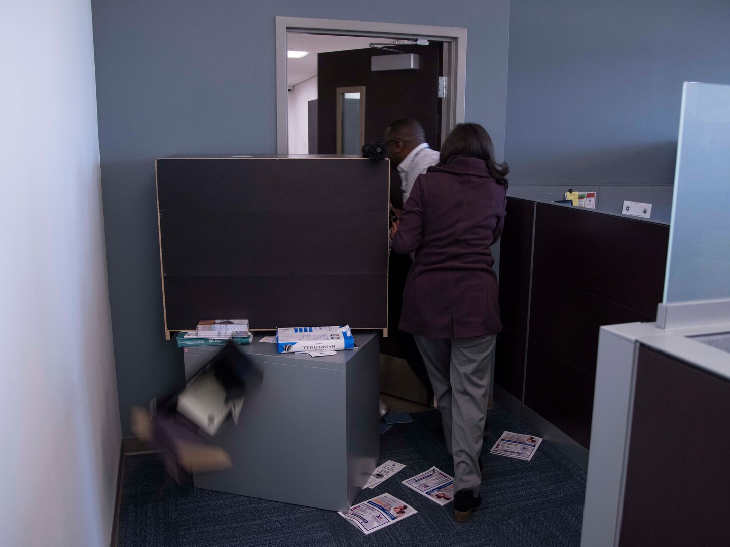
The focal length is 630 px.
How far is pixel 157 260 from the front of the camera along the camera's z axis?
2.69 m

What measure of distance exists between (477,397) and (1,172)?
5.89ft

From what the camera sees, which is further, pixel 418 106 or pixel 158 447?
pixel 418 106

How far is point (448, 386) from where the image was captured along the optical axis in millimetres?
2582

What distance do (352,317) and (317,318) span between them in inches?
5.4

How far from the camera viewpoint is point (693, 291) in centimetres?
111

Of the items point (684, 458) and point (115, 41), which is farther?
point (115, 41)

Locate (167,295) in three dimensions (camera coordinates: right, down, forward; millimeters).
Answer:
(-754, 84, 2407)

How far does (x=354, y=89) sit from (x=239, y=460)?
209 cm

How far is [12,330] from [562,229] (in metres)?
2.23

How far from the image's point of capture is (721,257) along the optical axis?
3.66ft

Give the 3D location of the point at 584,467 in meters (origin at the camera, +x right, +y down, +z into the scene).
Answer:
(0.92, 0.81, 2.62)

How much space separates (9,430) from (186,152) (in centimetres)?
184

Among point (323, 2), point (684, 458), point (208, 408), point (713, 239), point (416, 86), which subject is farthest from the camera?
point (416, 86)

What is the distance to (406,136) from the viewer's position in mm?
2739

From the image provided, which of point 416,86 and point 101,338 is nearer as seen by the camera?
point 101,338

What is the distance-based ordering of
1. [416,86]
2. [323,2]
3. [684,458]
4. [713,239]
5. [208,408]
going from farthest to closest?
[416,86] → [323,2] → [208,408] → [713,239] → [684,458]

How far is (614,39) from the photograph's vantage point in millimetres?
4025

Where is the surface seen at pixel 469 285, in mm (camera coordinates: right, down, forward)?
(380, 43, 2271)

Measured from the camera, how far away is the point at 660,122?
4225mm

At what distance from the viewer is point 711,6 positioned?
13.7ft

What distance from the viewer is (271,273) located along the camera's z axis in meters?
2.38

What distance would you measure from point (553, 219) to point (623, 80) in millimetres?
1873
